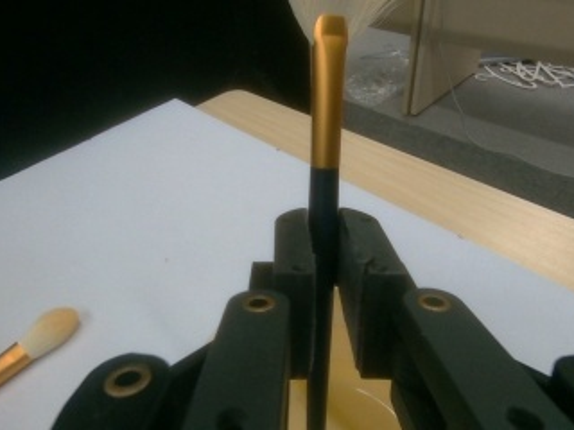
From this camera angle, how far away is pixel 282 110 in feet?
1.691

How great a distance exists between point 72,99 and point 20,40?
12.3 cm

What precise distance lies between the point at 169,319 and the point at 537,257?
281 mm

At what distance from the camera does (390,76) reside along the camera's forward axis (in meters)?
2.006

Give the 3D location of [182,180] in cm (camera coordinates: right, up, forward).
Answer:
(-10.3, 3.5, 38.4)

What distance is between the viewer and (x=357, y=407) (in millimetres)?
212

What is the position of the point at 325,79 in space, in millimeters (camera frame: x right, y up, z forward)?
(8, 28, 81)

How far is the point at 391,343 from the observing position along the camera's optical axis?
0.248ft

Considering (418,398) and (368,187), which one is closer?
(418,398)

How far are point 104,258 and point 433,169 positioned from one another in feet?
1.042

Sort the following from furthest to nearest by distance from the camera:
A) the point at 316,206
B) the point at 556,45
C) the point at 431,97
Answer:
the point at 431,97, the point at 556,45, the point at 316,206

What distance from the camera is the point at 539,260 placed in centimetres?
30.2

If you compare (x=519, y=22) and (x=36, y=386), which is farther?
(x=519, y=22)

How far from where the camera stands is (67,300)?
288 mm

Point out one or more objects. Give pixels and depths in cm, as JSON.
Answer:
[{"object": "cup", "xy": [356, 405], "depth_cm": 21.3}, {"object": "makeup brush", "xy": [325, 108], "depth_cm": 8.2}]

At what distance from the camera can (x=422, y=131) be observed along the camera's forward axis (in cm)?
163.7

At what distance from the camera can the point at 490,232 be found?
326 mm

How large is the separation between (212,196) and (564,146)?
160.4 centimetres
